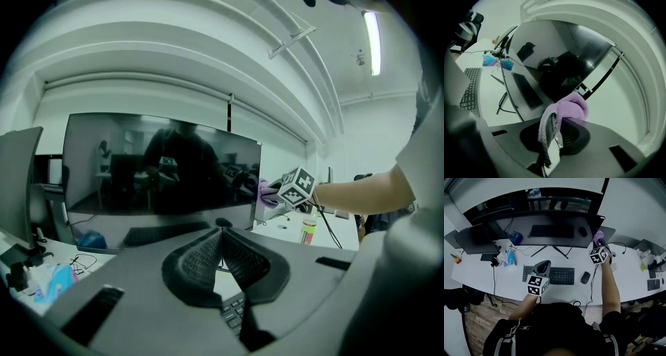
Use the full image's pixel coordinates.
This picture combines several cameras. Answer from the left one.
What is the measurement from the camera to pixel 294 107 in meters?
1.088

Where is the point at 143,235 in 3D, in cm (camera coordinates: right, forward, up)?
(-20.6, 21.3, -15.4)

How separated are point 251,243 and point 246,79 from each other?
1041mm

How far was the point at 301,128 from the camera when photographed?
1.285 meters

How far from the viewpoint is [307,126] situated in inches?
54.19

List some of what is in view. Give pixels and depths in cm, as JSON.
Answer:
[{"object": "small bottle", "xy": [309, 232], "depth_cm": 37.0}, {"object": "monitor", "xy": [160, 173], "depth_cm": 23.6}]

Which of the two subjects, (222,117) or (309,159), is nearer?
(222,117)

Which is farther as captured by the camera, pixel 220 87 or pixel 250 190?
pixel 220 87

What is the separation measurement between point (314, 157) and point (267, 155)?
137.1 cm

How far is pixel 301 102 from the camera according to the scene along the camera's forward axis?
100.2cm

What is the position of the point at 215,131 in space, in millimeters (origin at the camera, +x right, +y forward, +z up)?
(-22, 302, 136)

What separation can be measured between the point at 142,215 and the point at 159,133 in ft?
0.677

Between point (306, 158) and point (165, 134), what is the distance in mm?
2342

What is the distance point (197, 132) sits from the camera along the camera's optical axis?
0.277m

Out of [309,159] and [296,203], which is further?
[309,159]

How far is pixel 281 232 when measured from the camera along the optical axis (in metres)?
0.556

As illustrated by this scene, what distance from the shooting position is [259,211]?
0.639m

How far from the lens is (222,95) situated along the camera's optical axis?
0.786m
